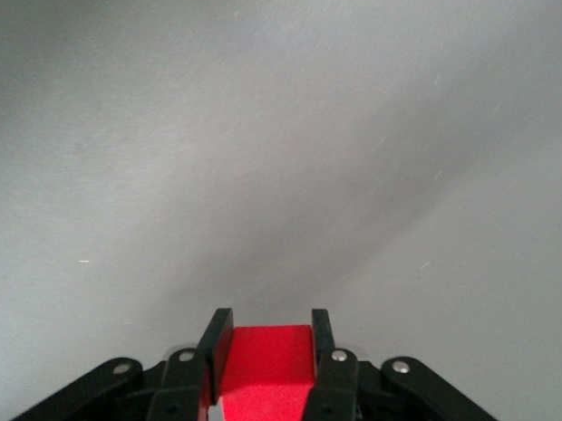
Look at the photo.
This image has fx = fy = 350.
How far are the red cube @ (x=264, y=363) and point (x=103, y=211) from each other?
Roughly 0.203 m

